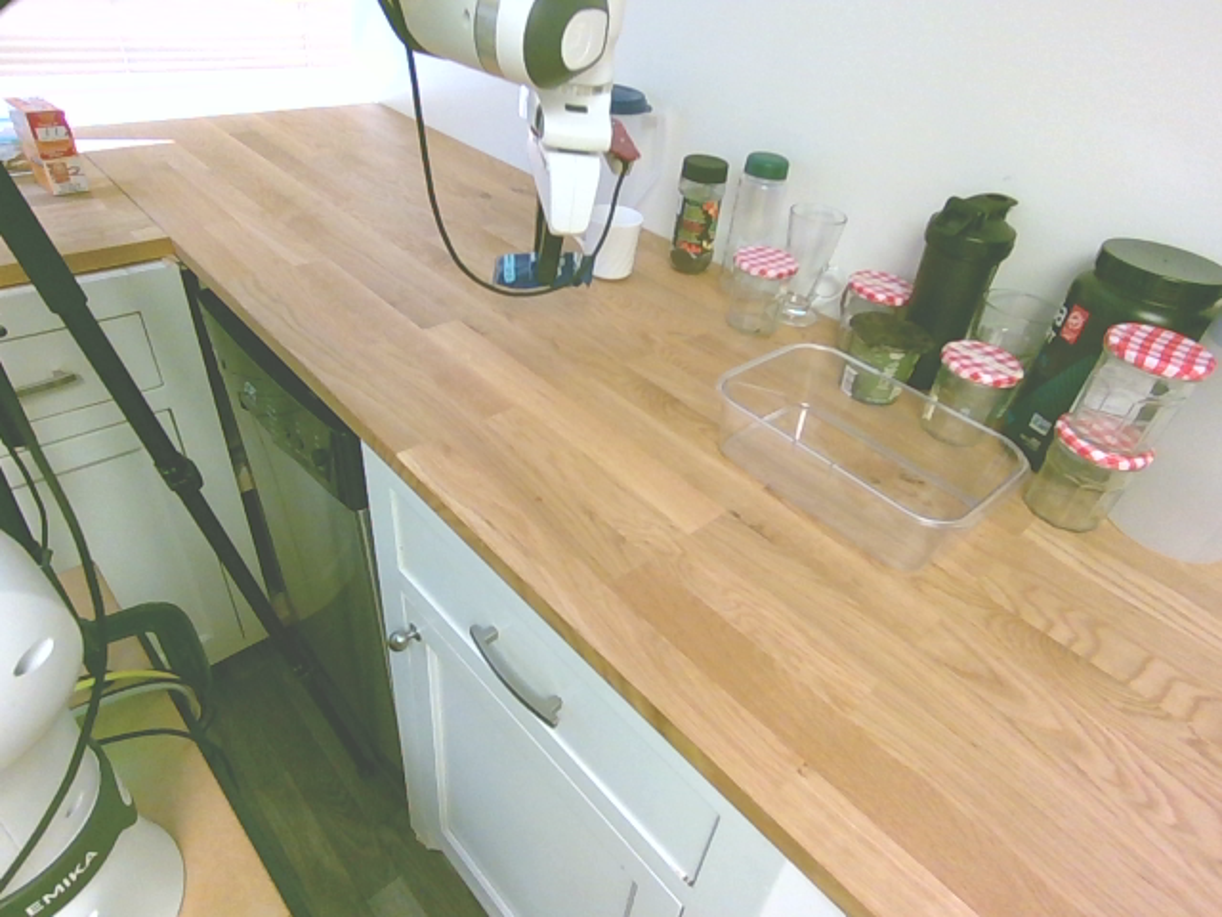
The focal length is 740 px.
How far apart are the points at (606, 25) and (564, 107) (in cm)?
8.0
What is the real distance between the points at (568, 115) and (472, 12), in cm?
12.3
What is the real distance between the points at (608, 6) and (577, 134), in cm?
10.3
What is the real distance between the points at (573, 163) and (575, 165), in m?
0.002
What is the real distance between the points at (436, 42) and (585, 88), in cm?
14.0
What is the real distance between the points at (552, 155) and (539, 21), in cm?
12.5
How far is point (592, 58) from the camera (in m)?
0.633
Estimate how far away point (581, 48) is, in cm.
61.3
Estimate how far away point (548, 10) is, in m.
0.572
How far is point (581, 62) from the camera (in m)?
0.622
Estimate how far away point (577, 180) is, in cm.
69.4
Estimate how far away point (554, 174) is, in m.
0.688
